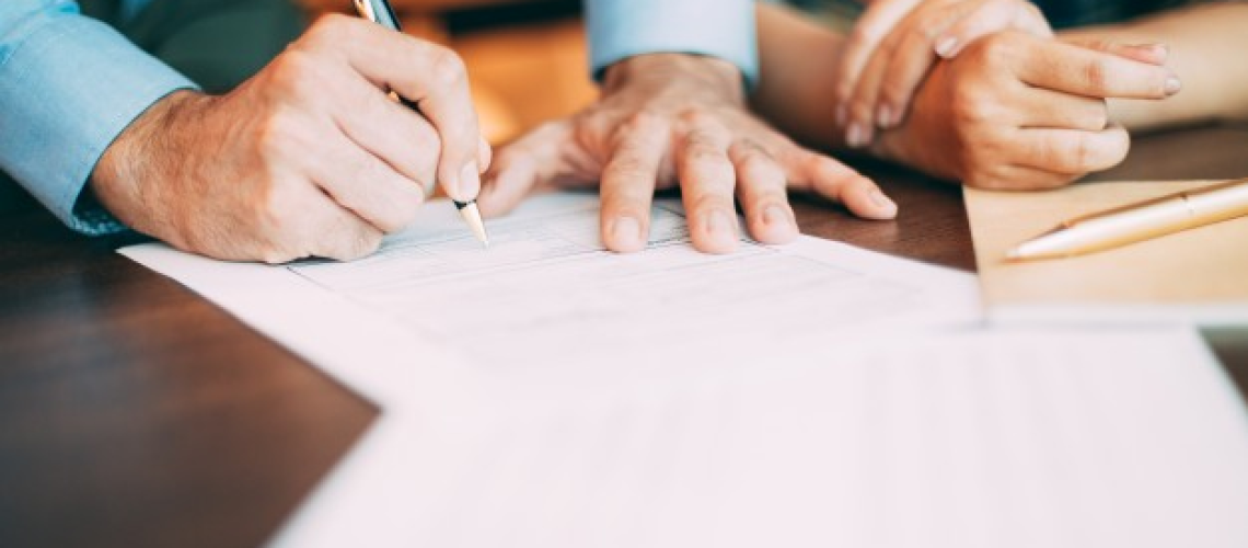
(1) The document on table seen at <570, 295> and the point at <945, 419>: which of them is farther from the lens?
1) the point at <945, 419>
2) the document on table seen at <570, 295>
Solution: 2
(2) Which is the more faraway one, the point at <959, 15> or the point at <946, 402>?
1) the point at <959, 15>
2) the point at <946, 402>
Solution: 1
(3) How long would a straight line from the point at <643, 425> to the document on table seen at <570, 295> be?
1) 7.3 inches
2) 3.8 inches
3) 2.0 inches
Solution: 2
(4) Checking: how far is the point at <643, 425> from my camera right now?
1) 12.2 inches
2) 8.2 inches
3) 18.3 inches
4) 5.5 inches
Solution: 1
